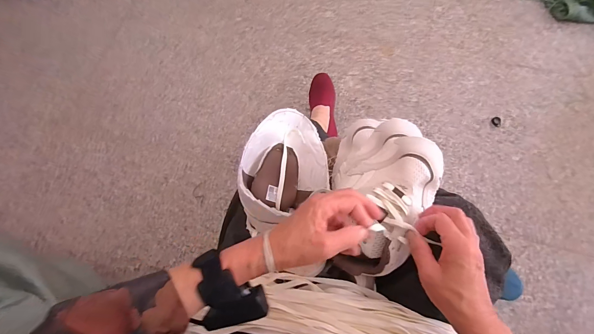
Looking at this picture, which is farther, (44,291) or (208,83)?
(208,83)

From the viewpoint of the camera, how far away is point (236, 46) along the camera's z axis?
105.3cm

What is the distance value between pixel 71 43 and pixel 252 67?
65.0cm

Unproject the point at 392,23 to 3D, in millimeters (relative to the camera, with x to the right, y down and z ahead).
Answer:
(355, -535, 1079)

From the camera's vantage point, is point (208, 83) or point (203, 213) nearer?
point (203, 213)

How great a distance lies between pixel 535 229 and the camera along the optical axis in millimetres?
823

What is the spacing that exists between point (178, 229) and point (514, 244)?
37.85 inches

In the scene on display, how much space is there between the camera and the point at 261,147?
1.563 feet

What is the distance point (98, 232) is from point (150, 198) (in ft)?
0.570

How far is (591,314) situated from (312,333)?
2.778 ft

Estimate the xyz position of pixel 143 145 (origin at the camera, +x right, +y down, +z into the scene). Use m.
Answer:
(-0.497, -0.069, 0.948)

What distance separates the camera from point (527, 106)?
0.939 m

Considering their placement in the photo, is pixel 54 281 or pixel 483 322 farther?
pixel 54 281

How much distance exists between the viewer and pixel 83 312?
25.9 centimetres

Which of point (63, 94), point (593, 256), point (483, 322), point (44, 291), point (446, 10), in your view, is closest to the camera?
point (483, 322)

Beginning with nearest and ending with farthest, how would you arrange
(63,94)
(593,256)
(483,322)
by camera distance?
1. (483,322)
2. (593,256)
3. (63,94)

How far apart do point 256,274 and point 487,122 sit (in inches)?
37.21

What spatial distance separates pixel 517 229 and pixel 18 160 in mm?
1502

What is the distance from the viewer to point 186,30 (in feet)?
3.538

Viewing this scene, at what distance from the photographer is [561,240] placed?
0.820 meters

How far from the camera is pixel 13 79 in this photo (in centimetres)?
95.2

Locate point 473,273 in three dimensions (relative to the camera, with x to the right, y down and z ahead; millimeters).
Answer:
(182, 109, 300)

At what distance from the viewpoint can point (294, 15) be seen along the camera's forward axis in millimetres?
1094
